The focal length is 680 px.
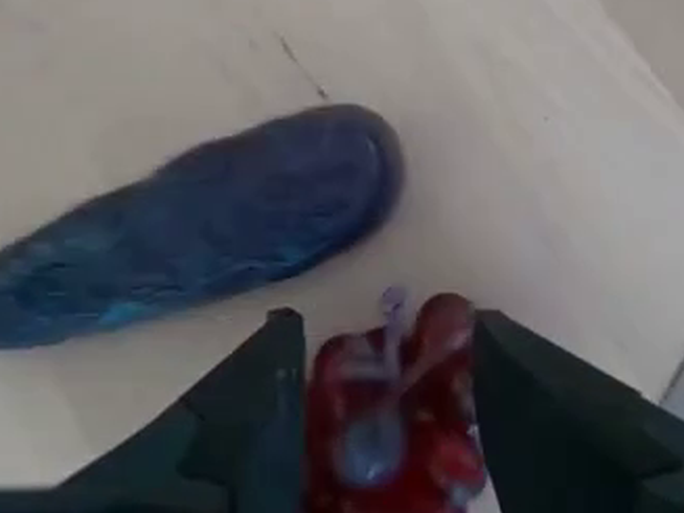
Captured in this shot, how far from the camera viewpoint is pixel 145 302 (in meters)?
0.166

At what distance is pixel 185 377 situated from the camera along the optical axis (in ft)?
0.636

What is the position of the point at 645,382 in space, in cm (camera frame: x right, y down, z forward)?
(7.6, 3.1, 17.2)

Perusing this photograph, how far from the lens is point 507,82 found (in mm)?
178

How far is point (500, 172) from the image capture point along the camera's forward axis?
178 mm

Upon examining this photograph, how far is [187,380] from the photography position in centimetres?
19.4

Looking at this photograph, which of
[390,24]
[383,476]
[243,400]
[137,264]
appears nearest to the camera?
[243,400]

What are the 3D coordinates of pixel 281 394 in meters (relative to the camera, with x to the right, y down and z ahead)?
(-0.007, 0.016, 0.079)

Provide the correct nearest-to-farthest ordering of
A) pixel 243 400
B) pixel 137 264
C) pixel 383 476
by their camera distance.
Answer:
1. pixel 243 400
2. pixel 383 476
3. pixel 137 264

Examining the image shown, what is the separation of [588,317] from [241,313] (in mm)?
92

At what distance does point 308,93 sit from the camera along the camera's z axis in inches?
7.38

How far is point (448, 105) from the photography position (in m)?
0.181

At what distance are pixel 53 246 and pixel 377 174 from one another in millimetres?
84

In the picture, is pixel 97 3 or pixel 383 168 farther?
pixel 97 3

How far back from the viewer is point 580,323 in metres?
0.175

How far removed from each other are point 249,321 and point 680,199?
11.6 cm

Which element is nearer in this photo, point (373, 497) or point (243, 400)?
point (243, 400)

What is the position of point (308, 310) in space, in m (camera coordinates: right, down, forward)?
(-0.009, 0.015, 0.187)

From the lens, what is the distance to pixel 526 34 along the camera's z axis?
0.581 feet

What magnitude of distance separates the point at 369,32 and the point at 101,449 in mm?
141

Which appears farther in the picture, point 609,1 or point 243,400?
point 609,1

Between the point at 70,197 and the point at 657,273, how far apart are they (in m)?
0.164
